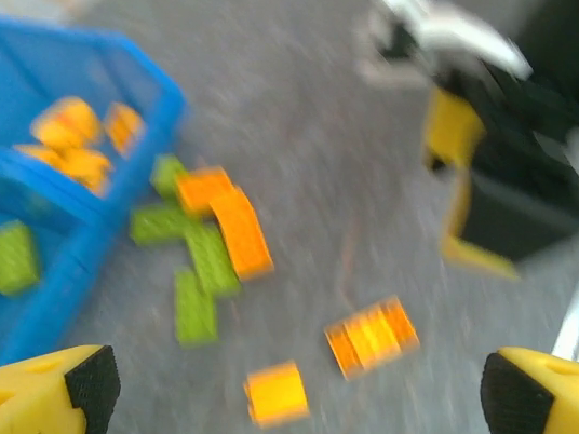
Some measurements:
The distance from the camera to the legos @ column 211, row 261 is 372 mm.
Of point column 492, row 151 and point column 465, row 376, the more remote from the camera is point column 465, row 376.
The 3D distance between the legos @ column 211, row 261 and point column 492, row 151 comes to 256 mm.
